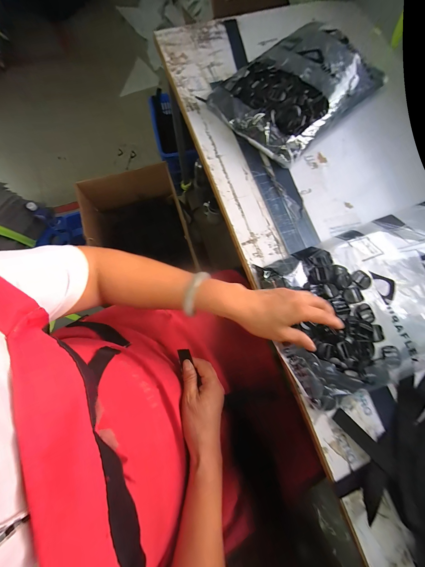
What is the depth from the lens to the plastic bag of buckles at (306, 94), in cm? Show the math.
Edges: (236, 134), (348, 38)
Actual size across the line of sight ≈ 35.0 cm
Size in pixels = √((348 - 236)² + (134 - 38)²) = 148 px
Focal length ≈ 210 px
Depth = focal length · actual size / size in pixels = 210 · 35.0 / 148 = 49.7 cm
